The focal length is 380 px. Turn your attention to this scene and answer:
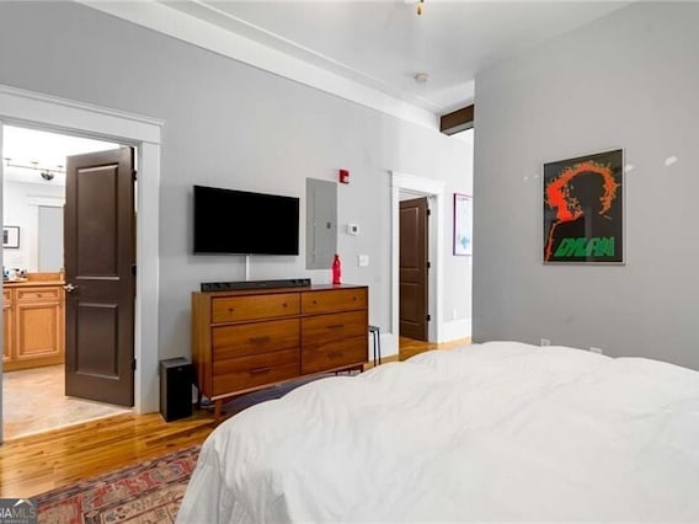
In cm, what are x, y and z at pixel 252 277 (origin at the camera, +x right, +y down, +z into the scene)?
(-84, 13, 329)

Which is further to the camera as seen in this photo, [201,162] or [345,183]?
[345,183]

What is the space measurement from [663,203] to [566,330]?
3.71ft

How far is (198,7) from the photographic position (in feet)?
9.14

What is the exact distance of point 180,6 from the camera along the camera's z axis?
2.78 meters

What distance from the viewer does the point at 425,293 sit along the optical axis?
500 centimetres

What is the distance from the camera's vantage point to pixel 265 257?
3.35 m

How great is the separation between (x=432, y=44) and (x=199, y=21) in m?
1.89

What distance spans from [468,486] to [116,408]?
295 cm

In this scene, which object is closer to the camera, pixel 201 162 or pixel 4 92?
pixel 4 92

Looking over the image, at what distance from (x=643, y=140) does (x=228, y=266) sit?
3.23 meters

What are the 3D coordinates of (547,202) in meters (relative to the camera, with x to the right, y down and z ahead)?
(1.65, -0.50, 3.11)

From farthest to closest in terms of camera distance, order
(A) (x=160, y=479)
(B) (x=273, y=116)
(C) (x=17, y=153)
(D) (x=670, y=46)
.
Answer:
(C) (x=17, y=153) → (B) (x=273, y=116) → (D) (x=670, y=46) → (A) (x=160, y=479)

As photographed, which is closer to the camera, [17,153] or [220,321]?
[220,321]

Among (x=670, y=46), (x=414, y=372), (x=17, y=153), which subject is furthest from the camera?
(x=17, y=153)

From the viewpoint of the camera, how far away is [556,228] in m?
3.03

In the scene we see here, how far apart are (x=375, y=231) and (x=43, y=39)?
305cm

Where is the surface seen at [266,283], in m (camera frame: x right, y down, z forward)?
(-0.69, 0.18, 3.12)

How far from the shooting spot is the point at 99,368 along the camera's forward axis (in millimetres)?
2921

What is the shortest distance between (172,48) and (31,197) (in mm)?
3540

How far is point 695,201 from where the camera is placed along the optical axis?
238cm

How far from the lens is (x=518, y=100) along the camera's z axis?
3.32 metres

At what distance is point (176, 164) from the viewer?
2867mm
